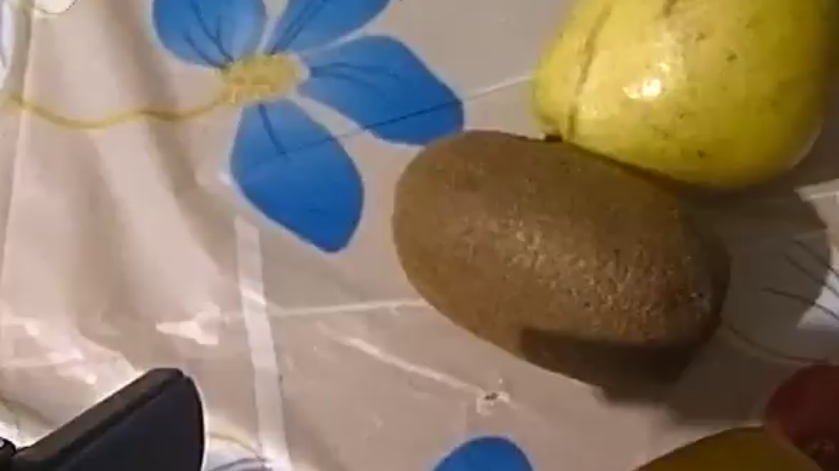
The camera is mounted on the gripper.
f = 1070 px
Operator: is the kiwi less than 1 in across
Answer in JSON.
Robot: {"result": false}
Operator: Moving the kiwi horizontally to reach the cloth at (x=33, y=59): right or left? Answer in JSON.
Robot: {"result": "left"}
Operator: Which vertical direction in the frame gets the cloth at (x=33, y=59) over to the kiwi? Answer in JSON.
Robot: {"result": "down"}
